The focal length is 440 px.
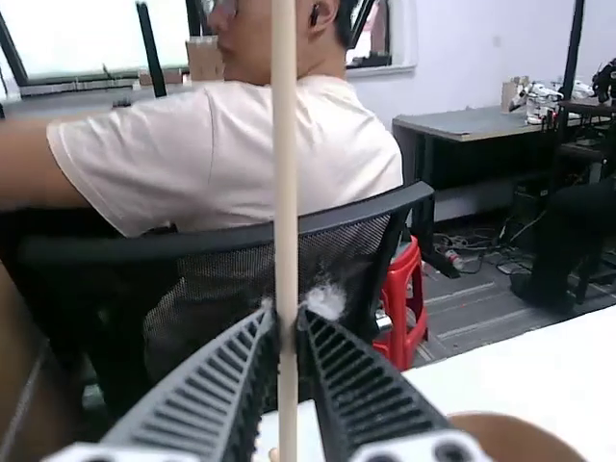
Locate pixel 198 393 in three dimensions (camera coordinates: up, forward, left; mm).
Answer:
(-34, 89, 20)

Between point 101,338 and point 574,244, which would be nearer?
point 101,338

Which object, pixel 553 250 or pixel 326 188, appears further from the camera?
pixel 553 250

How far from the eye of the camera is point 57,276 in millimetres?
499

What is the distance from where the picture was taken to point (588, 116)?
5.015 feet

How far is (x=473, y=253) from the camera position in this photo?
1.841 meters

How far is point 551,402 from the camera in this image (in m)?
0.424

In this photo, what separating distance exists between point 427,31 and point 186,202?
5.266 feet

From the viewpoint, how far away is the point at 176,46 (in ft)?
5.468

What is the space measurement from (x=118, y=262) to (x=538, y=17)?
6.856ft

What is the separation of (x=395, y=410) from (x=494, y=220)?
2.199 metres

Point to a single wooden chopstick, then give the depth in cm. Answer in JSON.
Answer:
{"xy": [285, 144], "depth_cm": 12.1}

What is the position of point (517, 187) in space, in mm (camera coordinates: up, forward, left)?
(161, 1853, -925)

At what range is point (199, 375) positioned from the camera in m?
0.094

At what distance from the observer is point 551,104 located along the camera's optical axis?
5.421ft

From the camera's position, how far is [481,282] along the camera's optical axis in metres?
1.658

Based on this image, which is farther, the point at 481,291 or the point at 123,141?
the point at 481,291

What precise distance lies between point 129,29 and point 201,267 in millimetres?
1387
